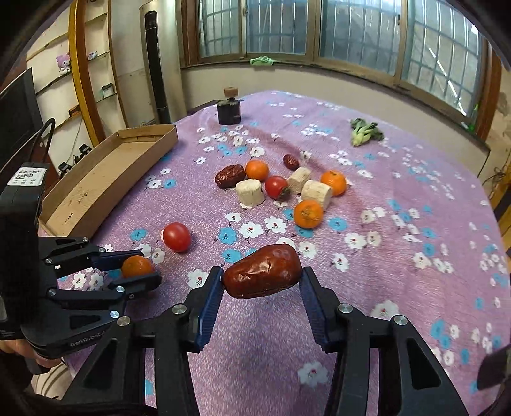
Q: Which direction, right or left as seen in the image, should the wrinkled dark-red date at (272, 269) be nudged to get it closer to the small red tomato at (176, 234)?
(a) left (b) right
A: a
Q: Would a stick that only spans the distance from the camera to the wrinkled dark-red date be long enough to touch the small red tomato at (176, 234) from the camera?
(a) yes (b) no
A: b
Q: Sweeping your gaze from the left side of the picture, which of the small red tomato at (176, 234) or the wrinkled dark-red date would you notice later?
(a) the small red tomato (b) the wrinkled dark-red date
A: b
